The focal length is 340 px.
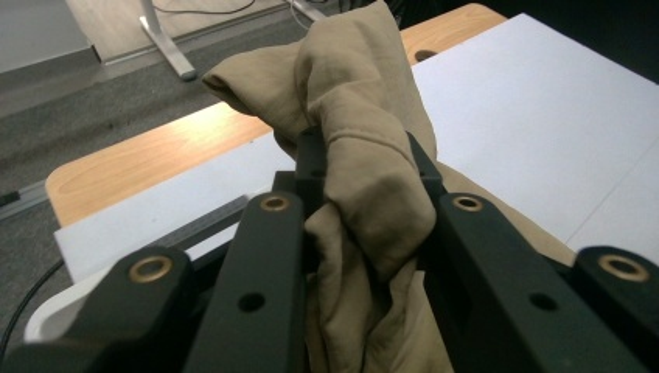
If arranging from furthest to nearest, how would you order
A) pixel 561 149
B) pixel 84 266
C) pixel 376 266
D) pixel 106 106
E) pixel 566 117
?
pixel 106 106 → pixel 566 117 → pixel 561 149 → pixel 84 266 → pixel 376 266

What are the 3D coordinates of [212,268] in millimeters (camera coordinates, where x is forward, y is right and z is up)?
(77, -27, -19)

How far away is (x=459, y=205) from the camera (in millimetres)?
80

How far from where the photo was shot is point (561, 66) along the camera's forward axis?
1.785ft

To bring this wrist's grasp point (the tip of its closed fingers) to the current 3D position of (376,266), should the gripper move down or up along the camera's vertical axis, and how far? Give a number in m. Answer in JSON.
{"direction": "down", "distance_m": 0.025}

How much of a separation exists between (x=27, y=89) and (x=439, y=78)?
1.578m

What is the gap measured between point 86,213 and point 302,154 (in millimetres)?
337

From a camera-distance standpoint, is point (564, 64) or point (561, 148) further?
point (564, 64)

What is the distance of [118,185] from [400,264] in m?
0.368

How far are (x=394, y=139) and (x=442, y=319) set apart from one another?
0.045 metres

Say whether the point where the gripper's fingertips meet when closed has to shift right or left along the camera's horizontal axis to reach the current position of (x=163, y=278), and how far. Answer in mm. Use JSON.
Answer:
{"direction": "left", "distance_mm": 34}

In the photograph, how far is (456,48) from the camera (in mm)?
542

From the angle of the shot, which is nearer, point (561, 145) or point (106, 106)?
point (561, 145)

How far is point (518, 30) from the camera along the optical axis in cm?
59.9

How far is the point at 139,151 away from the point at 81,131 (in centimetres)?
107.7

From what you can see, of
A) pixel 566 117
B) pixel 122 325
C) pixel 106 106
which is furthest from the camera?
pixel 106 106

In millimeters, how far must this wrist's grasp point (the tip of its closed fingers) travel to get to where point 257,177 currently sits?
260

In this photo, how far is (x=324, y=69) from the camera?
104 mm

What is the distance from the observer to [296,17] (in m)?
1.837

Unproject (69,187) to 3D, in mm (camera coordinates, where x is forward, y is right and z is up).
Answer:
(353, -275, 0)

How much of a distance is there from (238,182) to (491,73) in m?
0.414

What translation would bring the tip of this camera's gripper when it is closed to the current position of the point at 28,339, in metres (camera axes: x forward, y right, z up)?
(0.078, -0.171, -0.089)

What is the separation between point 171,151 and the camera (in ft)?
1.289

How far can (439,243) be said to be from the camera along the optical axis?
8.1cm

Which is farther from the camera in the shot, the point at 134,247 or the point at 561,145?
the point at 561,145

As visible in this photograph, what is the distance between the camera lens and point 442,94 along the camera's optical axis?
0.471 m

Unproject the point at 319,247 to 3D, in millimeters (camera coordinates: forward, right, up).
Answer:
(79, -2, -14)
